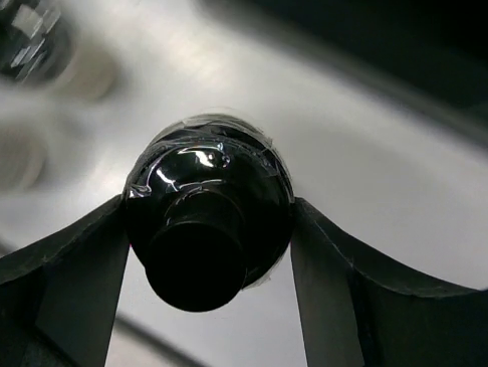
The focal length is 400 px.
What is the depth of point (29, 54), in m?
0.239
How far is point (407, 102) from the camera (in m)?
0.333
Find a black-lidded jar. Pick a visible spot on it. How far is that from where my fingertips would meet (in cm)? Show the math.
Where the fingertips would meet: pixel (209, 206), depth ≈ 14.9 cm
Black-lidded jar: pixel (210, 196), depth ≈ 11.5 cm
Ahead = object depth − fingertip depth = 11.5 − 14.9 = -3.4 cm
Right of the fingertips ≈ 0.1 cm
Down from the fingertips ≈ -0.7 cm
Distance = √(ahead² + right² + down²) = √((-3.4)² + 0.1² + (-0.7)²) = 3.5 cm
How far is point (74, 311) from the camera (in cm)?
9.4
